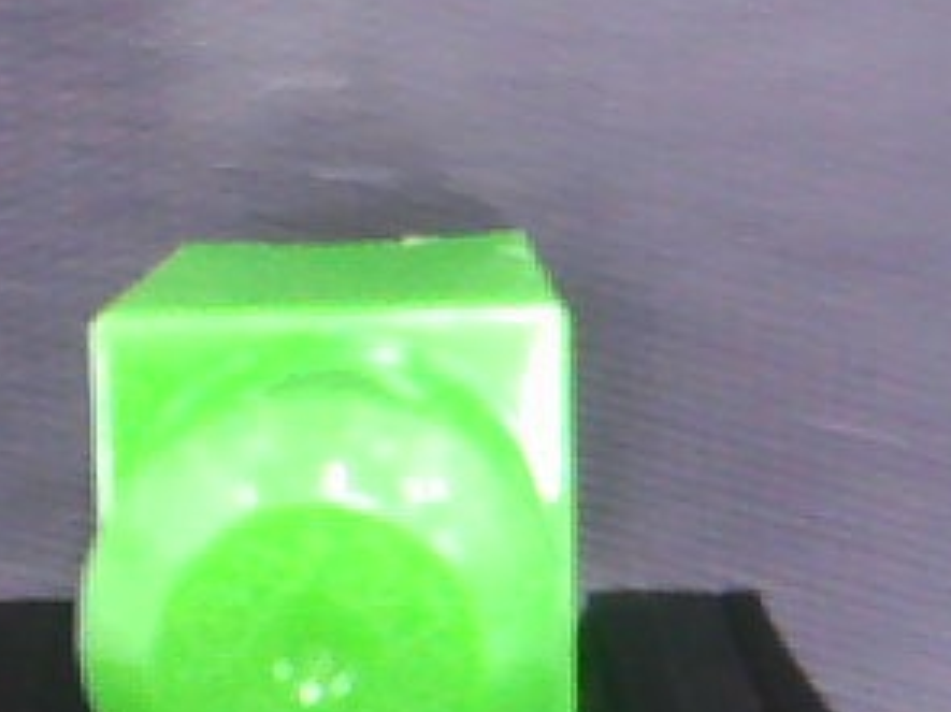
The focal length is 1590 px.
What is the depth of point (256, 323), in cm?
10.2
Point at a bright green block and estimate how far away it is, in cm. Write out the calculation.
Location: (330, 594)
Endpoints: (85, 672), (572, 661)
Span in pixels = sqrt((572 - 85)**2 + (672 - 661)**2) = 487 px
Actual span ~ 2.9 cm
Depth = focal length * actual span / span in pixels = 1590 * 2.9 / 487 = 9.5 cm
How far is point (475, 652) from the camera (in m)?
0.092
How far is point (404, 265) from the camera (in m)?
0.120
